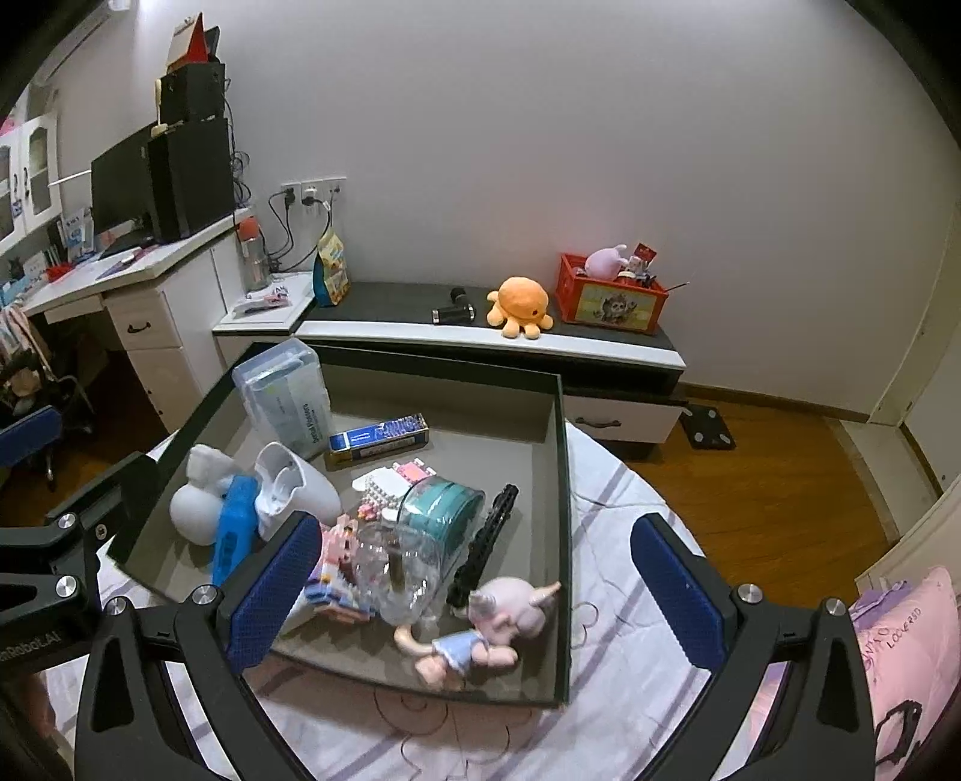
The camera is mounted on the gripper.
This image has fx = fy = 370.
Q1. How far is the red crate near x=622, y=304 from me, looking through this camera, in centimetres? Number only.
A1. 105.3

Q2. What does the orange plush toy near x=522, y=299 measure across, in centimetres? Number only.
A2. 15.5

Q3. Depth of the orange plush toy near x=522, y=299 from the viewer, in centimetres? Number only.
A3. 98.1

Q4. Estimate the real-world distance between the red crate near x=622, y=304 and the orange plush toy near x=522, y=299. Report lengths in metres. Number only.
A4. 0.338

